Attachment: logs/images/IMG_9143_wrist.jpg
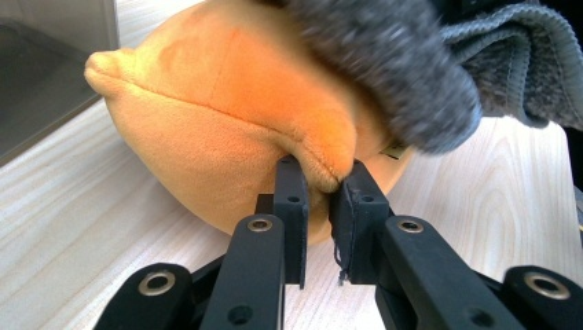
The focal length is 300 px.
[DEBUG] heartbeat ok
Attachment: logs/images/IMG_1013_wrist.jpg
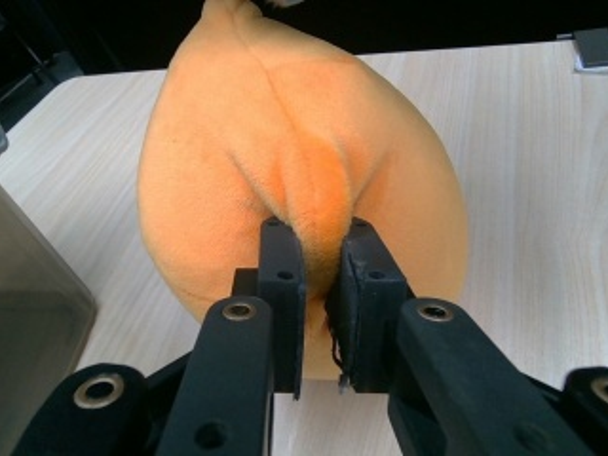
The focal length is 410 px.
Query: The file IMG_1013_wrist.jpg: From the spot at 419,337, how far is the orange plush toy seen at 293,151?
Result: About 49 mm.
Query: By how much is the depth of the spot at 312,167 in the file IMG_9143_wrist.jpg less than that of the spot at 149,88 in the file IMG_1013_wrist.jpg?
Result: 322 mm.
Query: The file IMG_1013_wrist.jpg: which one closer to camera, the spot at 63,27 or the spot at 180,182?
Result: The spot at 180,182.
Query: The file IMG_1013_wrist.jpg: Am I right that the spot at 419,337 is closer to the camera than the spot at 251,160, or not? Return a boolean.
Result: True
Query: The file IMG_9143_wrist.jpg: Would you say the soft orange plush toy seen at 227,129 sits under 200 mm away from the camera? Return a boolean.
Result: True
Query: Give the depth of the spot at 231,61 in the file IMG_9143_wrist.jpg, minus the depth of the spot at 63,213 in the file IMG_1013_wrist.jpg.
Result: -197 mm.
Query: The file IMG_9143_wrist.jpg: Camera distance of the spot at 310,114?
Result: About 95 mm.
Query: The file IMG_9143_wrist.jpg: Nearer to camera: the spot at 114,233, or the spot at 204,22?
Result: The spot at 204,22.
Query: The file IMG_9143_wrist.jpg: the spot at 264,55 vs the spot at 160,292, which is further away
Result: The spot at 264,55.
